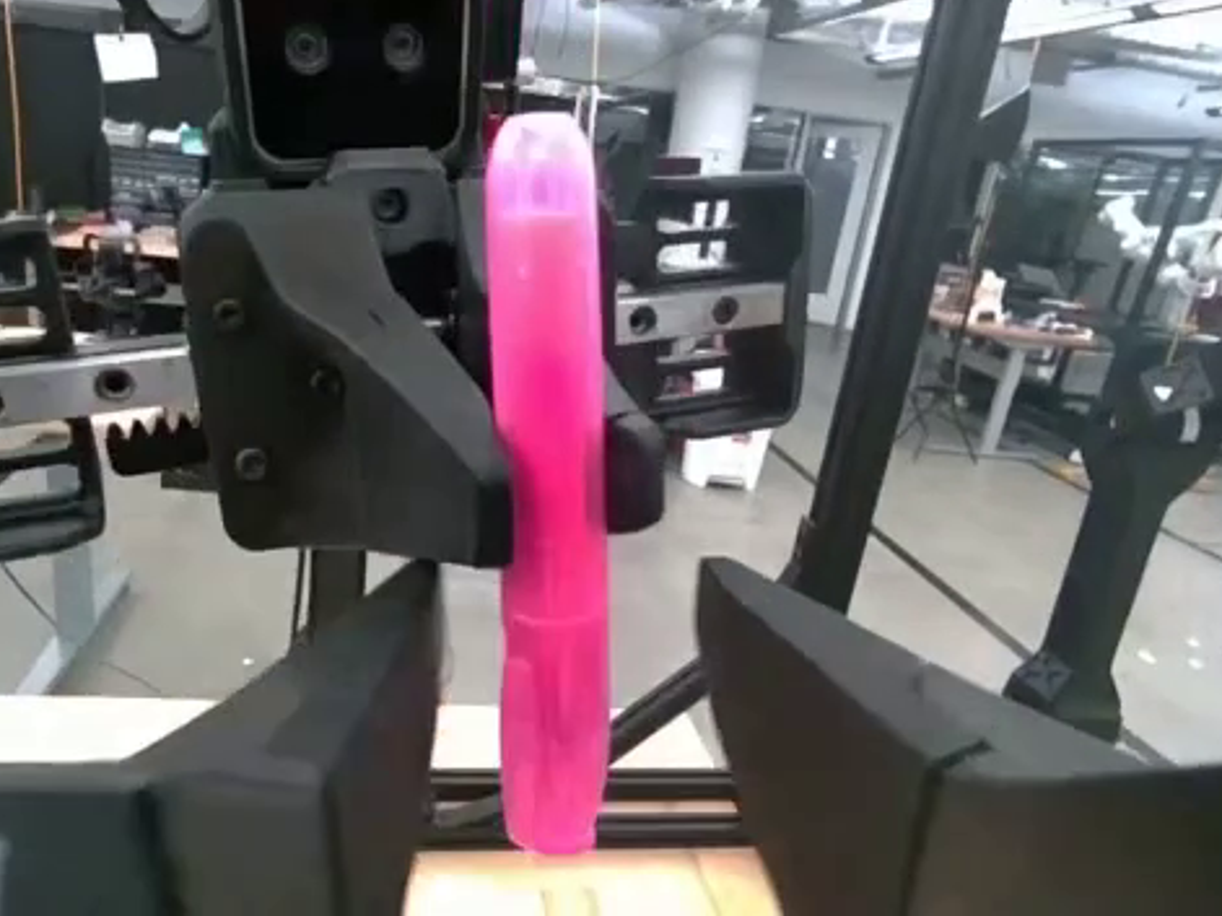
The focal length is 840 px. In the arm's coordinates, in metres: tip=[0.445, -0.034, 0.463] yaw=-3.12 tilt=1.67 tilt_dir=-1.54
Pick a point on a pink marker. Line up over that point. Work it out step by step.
Pink marker: at (540, 172)
Spot straight below the gripper: (577, 602)
Gap right in the picture ≈ -0.011 m
Gap up in the picture ≈ -0.010 m, after correcting for the viewing angle (in raw pixels, the point is above the landing spot)
Picture right, in the arm's axes = (cos(yaw), sin(yaw)) = (cos(-3.12), sin(-3.12)) = (-1.000, -0.022)
Picture up, in the arm's axes = (-sin(yaw), cos(yaw)) = (0.022, -1.000)
Move = gap right × picture right + gap up × picture up = -0.011 × (-1.000, -0.022) + (-0.010) × (0.022, -1.000) = (0.011, 0.010) m
Goal = tip + move = (0.445, -0.034) + (0.011, 0.010) = (0.456, -0.024) m
Length of the move = √(0.011² + 0.010²) = 0.015 m
Already lined up (within 0.02 m)? 0.015 < 0.02, so yes
